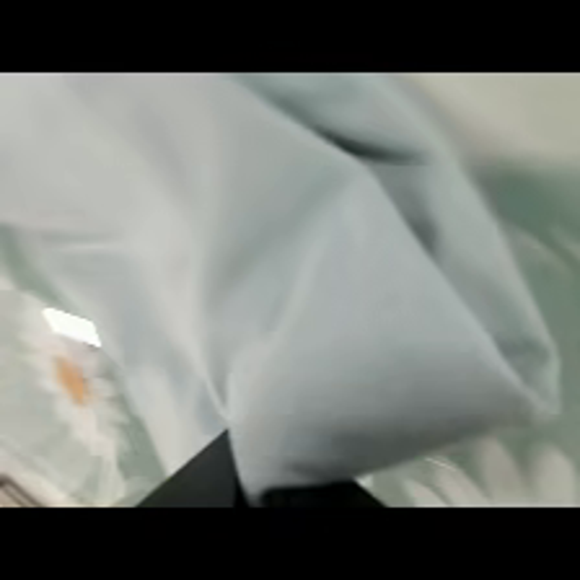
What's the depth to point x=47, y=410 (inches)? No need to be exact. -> Point x=47, y=410 sits about 20 inches away.
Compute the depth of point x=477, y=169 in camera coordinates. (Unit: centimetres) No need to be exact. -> Depth: 16 centimetres.
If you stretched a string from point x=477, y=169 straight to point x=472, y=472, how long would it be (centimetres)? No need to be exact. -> Estimated: 10 centimetres.
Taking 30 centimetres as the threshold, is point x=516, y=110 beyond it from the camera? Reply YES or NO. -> NO
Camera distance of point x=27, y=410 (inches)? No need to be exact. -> Looks like 21 inches.
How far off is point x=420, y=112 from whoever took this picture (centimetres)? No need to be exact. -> 16 centimetres, roughly.
